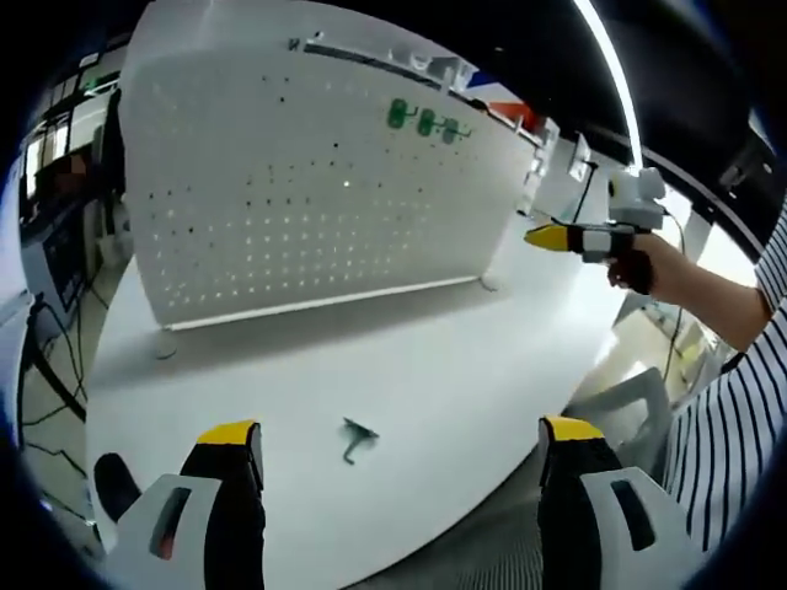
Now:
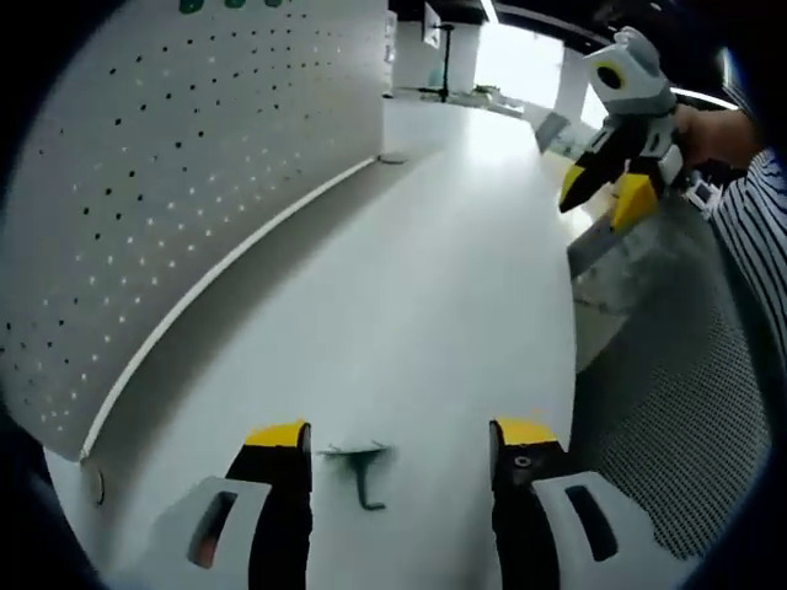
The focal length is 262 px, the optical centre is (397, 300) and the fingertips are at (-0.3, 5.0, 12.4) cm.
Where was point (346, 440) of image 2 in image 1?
[360, 421]
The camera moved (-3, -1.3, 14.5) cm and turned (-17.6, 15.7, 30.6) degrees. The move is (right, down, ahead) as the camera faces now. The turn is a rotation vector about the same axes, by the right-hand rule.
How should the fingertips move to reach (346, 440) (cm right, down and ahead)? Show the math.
In image 1: (360, 421)
Lens distortion: significant, but it mostly cancels in the depth
Corrected for the turn = (360, 421) rotated by (17.6, -15.7, -30.6) degrees = (338, 359)
Parallax in y = 359 - 440 = -81 px
Pixels from centre = 359 - 300 = 59 px
Depth = (focal length · move down - pixels from centre · move ahead) / parallax = (262 · (-1.3) - 59 · 14.5) / (-81) = (-340.6 - 855.5) / (-81) = -1196.1 / (-81) = 14.8 cm
Right of the camera ≈ -3.3 cm
Down from the camera ≈ 8.9 cm
Offset = (right, down, depth) - fingertips = (-3.3, 8.9, 14.8) - (-0.3, 5.0, 12.4) = (-3.0, 3.9, 2.4) cm
Would closing now pinch that exact spot? no
